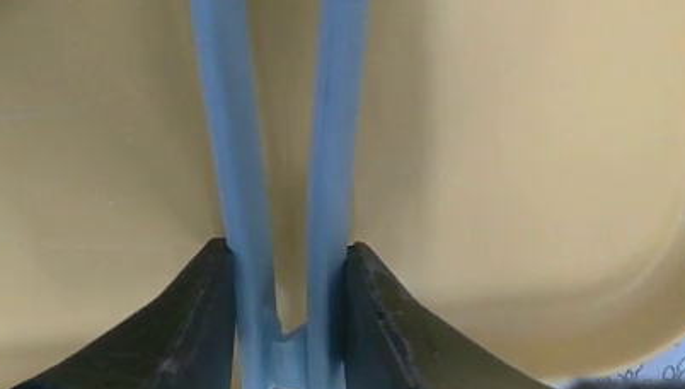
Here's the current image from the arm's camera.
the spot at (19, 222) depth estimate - 14.5 centimetres
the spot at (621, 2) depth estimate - 14.0 centimetres
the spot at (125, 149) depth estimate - 14.1 centimetres
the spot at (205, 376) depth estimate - 9.5 centimetres
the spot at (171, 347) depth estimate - 9.0 centimetres
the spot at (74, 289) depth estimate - 15.4 centimetres
